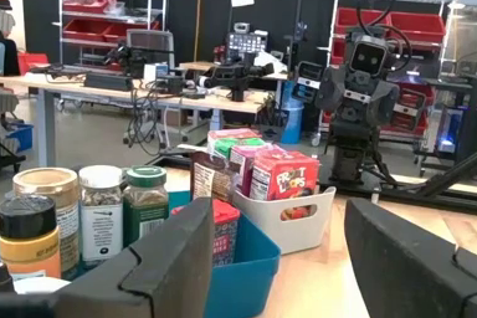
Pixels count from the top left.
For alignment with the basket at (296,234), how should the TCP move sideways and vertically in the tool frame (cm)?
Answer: right 5.3 cm, then down 22.0 cm
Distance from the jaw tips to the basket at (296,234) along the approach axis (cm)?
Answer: 34.7 cm
